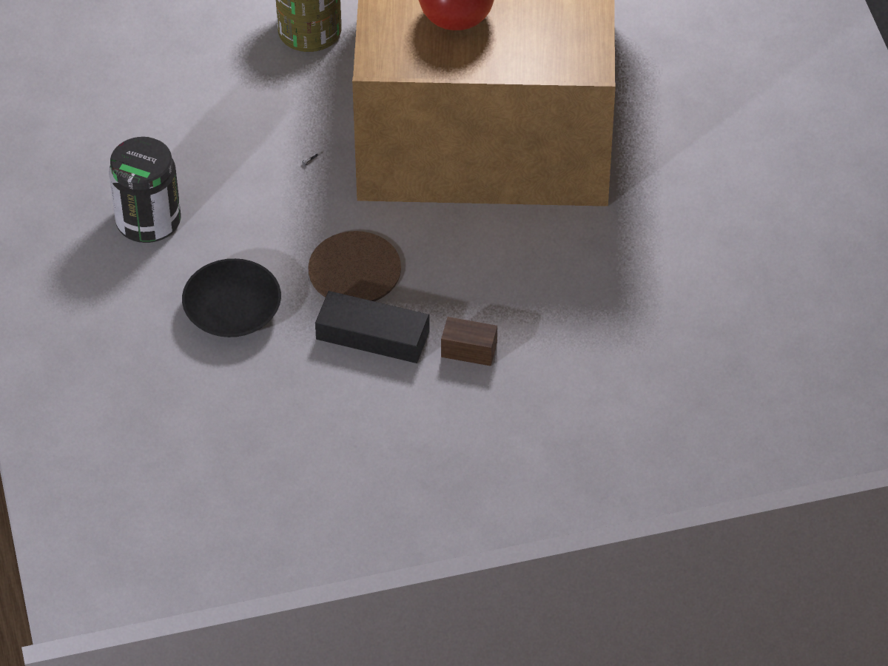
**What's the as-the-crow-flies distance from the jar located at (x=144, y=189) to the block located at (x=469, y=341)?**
0.40 m

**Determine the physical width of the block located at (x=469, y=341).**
0.06 m

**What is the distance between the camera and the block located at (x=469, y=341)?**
3.26 m

